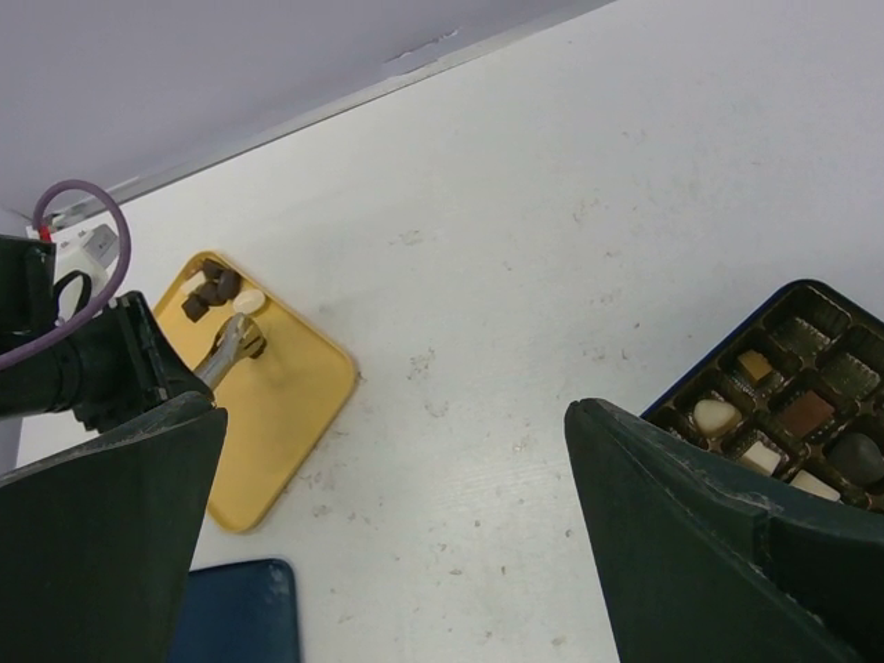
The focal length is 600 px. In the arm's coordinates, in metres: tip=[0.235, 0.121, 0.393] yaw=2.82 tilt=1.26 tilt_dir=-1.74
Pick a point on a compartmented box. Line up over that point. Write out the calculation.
Compartmented box: at (815, 399)
Where the gripper would land: (599, 504)
Gap right in the image ~ 0.160 m
Gap up in the image ~ 0.066 m
Image right, in the arm's axes = (cos(yaw), sin(yaw)) = (cos(2.82), sin(2.82)) = (-0.949, 0.316)
Image up, in the arm's axes = (-sin(yaw), cos(yaw)) = (-0.316, -0.949)
Move = gap right * image right + gap up * image up = 0.160 * (-0.949, 0.316) + 0.066 * (-0.316, -0.949) = (-0.173, -0.012) m
Target = tip + move = (0.235, 0.121) + (-0.173, -0.012) = (0.062, 0.109) m
Distance to move = sqrt((-0.173)**2 + (-0.012)**2) = 0.173 m
Lined up before moving (within 0.02 m)? 0.173 >= 0.02, so no
